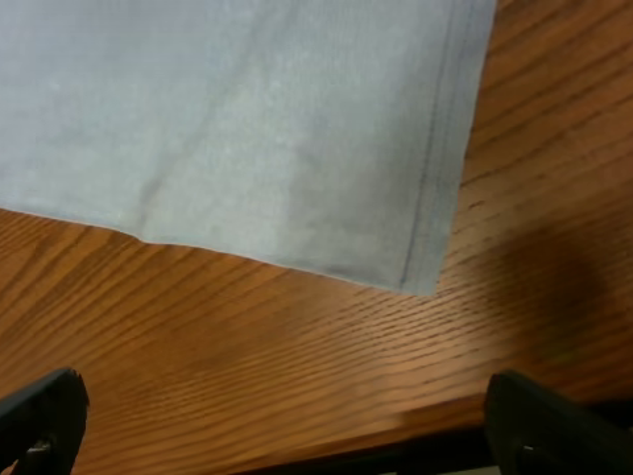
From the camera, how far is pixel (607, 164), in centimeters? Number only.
17.5
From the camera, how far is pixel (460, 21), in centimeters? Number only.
16.2
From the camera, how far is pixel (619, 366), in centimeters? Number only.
20.7
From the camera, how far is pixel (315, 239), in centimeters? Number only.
21.0
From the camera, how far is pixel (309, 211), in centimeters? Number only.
20.5
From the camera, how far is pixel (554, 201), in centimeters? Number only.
18.4
